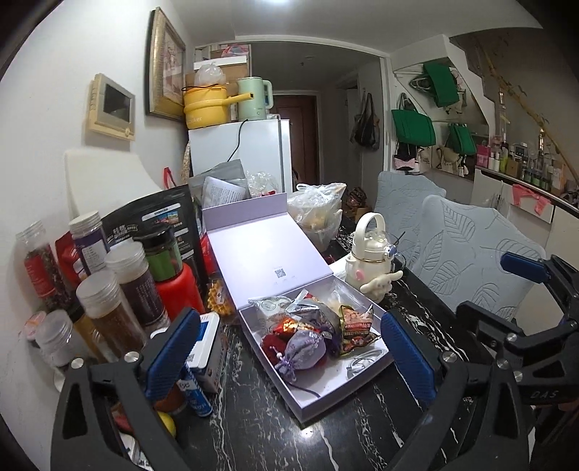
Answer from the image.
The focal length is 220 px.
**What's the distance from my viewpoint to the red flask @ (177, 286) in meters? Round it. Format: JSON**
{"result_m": 0.32}

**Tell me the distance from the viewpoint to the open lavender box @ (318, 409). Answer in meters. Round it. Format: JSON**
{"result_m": 0.25}

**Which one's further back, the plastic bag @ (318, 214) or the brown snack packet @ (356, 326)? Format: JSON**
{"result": "plastic bag"}

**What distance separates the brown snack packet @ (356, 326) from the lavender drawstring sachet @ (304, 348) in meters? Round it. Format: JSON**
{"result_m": 0.11}

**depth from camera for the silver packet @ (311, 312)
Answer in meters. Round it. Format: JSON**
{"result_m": 0.39}

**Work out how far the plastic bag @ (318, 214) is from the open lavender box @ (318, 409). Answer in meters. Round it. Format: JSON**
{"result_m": 0.48}

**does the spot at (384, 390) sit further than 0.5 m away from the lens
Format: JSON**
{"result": false}

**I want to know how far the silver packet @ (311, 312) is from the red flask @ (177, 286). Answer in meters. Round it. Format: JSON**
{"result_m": 0.23}

